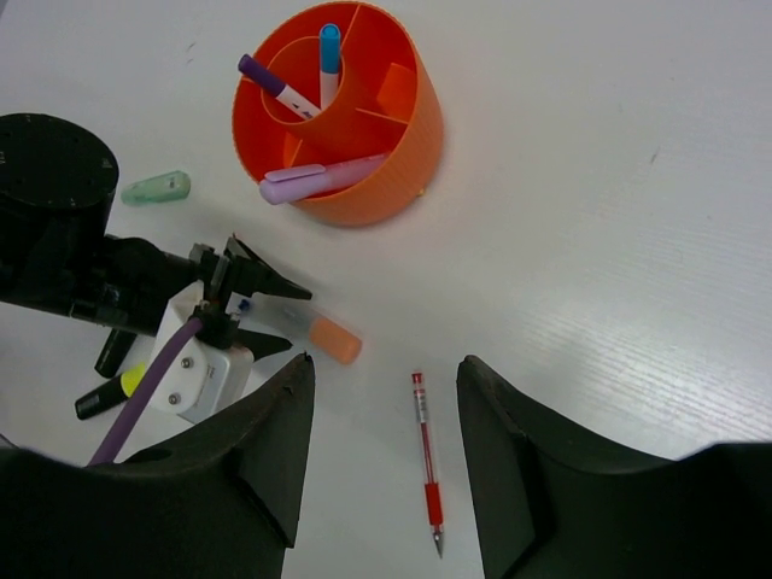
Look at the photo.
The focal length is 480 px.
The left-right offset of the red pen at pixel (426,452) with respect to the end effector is 28 mm to the right.
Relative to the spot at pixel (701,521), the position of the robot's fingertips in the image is higher.
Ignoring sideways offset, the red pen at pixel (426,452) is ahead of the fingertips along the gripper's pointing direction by 67 mm.
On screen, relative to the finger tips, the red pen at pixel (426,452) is lower.
